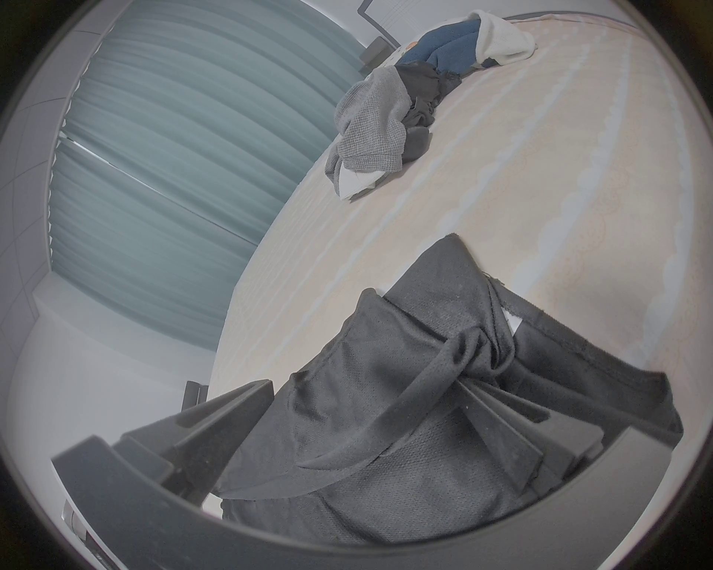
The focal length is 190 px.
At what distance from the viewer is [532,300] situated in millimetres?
83

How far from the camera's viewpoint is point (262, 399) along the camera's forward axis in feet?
0.259

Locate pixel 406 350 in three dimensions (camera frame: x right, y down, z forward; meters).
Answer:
(0.032, 0.041, 0.115)

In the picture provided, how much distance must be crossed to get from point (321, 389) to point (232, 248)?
5.265ft

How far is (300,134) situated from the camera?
104.1cm

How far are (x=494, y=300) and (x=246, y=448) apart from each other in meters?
0.380

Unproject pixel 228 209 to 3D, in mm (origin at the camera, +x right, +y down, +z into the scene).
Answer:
(-933, -550, 1189)

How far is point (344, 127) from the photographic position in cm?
23.6

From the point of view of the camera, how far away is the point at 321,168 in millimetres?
714

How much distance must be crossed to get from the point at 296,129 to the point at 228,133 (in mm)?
451

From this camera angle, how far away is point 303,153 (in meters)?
1.125

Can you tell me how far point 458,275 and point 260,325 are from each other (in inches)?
17.55

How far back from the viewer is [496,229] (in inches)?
4.49

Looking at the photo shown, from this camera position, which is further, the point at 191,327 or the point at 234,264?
the point at 191,327

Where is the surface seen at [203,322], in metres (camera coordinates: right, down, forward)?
(-1.659, 0.407, 1.729)

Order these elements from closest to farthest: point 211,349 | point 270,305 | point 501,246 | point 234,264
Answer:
point 501,246, point 270,305, point 234,264, point 211,349

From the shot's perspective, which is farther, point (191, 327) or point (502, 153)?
point (191, 327)

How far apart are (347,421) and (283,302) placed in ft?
0.902

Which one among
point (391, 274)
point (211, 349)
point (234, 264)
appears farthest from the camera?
point (211, 349)

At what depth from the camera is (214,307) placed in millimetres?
1664

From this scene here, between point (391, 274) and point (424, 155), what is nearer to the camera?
point (391, 274)

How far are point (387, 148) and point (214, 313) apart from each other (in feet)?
7.170

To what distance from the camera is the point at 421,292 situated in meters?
0.126
